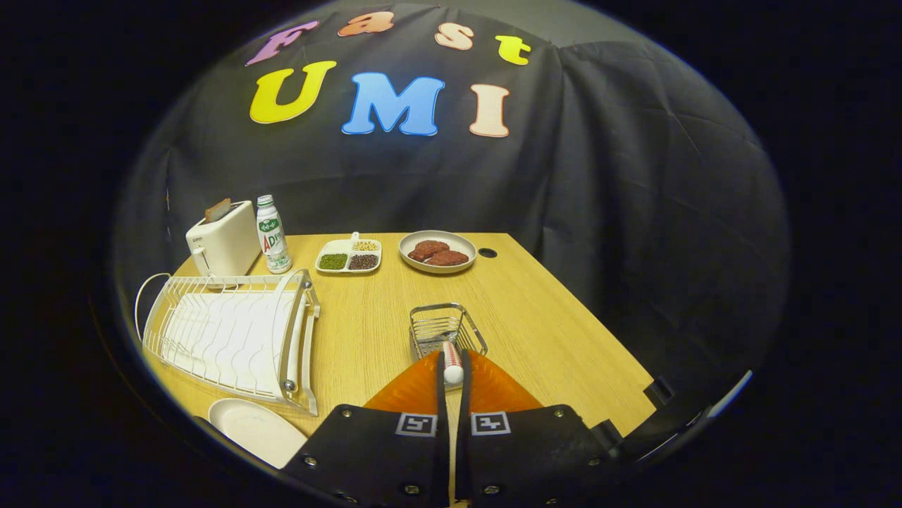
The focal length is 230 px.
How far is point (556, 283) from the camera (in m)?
0.493
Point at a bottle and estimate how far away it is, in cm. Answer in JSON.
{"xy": [270, 231], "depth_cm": 35.5}
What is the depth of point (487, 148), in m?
0.817
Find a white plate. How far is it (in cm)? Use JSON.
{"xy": [459, 244], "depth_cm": 59.3}
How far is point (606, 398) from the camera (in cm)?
21.7
